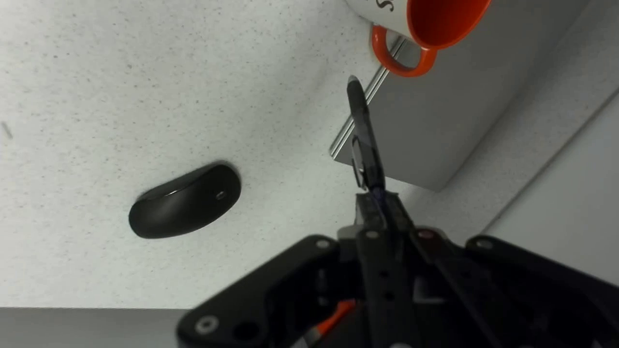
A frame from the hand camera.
true width of the black mouse: 59 millimetres
the black mouse length: 114 millimetres
depth to the black mouse: 354 millimetres
